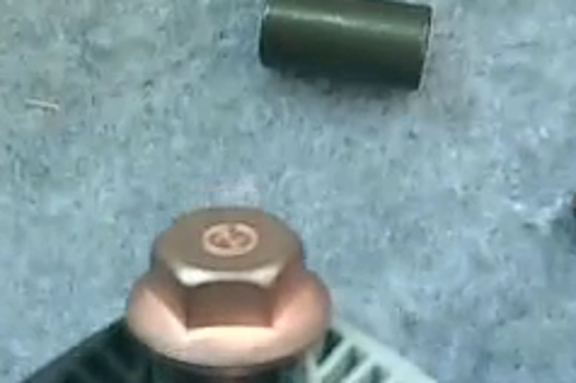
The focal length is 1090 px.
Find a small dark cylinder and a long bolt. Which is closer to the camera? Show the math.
Small dark cylinder: pixel (315, 32), depth ≈ 22.6 cm
Long bolt: pixel (228, 304), depth ≈ 11.3 cm
Compare the depths: 11.3 < 22.6
Closer to the camera: long bolt
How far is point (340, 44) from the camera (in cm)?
22.6
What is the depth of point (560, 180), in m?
0.231
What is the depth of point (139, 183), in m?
0.241
